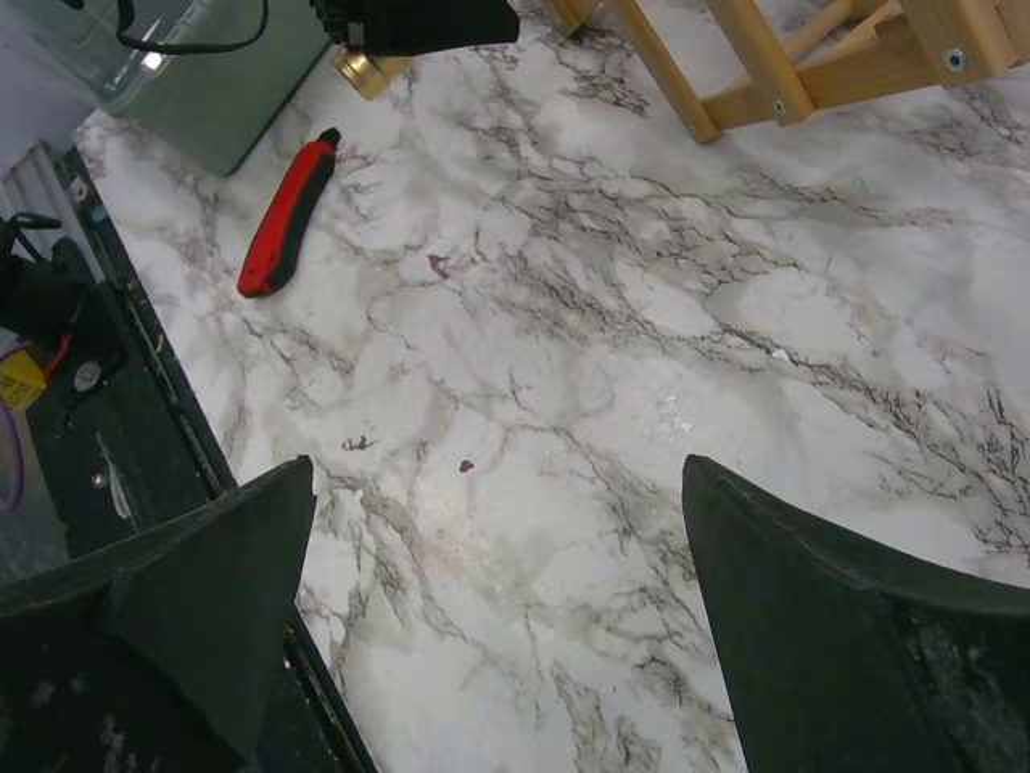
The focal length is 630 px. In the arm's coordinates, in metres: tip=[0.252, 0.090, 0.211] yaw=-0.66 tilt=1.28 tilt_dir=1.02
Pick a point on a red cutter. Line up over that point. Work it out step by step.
Red cutter: at (274, 253)
Going straight down, the gripper lands at: (648, 567)
Offset right in the picture ~ -0.259 m
Offset up in the picture ~ 0.243 m
Picture right, in the arm's axes = (cos(yaw), sin(yaw)) = (cos(-0.66), sin(-0.66)) = (0.790, -0.613)
Picture up, in the arm's axes = (-sin(yaw), cos(yaw)) = (0.613, 0.790)
Move = offset right * picture right + offset up * picture up = -0.259 * (0.790, -0.613) + 0.243 * (0.613, 0.790) = (-0.056, 0.351) m
Goal = tip + move = (0.252, 0.090) + (-0.056, 0.351) = (0.196, 0.441) m
Length of the move = sqrt((-0.056)**2 + 0.351**2) = 0.355 m
Lined up before moving (within 0.02 m)? 0.355 >= 0.02, so no
